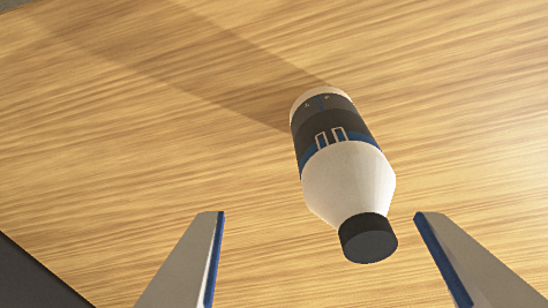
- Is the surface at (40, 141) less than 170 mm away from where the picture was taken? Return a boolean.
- False
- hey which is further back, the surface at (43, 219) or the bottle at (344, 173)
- The surface at (43, 219).
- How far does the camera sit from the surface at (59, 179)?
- 317 mm.
